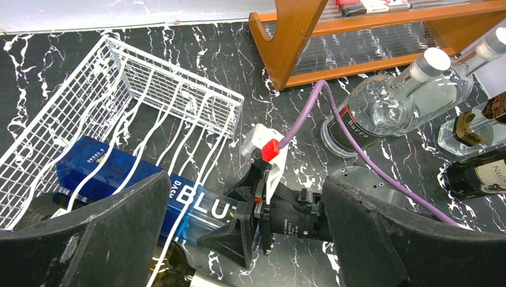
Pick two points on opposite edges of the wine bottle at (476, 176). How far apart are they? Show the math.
Physical size ≈ 7.2 cm
Opposite edges: (474, 157), (479, 196)
Apparent size = √((479 − 474)² + (196 − 157)²) = 39 px
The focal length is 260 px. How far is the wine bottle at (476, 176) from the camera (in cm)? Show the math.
Depth = focal length × physical size / apparent size = 260 × 7.2 / 39 = 48.0 cm
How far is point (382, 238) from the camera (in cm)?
8.1
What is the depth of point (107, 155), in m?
0.34
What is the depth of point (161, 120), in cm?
43.6
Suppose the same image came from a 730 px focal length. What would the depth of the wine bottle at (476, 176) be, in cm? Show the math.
Depth = focal length × physical size / apparent size = 730 × 7.2 / 39 = 134.8 cm
